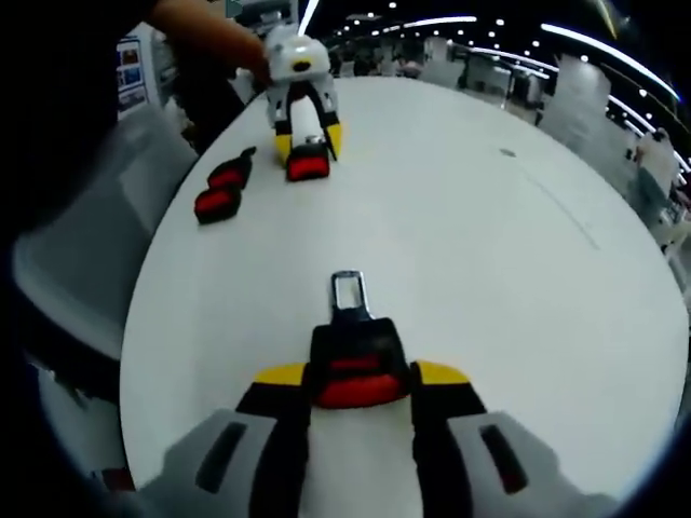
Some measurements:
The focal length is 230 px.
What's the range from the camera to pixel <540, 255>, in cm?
~17.6 cm

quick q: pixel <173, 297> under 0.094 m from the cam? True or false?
False

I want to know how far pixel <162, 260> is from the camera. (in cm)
~18.7 cm

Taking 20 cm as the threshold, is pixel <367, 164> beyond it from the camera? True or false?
True

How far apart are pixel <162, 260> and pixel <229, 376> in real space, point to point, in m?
~0.166 m

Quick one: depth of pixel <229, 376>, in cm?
~12.1 cm

